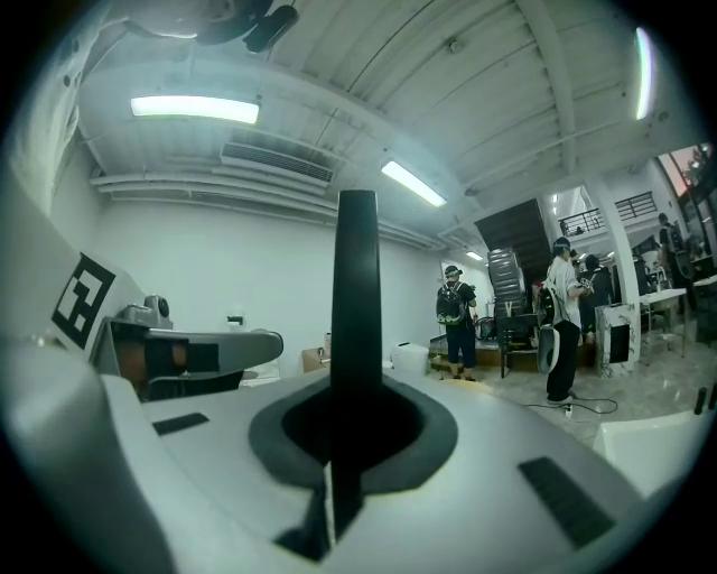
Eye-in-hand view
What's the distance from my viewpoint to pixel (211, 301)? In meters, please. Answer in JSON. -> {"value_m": 1.48}
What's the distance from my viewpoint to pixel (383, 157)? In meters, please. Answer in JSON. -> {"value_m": 1.65}
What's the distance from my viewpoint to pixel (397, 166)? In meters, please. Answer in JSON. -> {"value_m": 1.43}
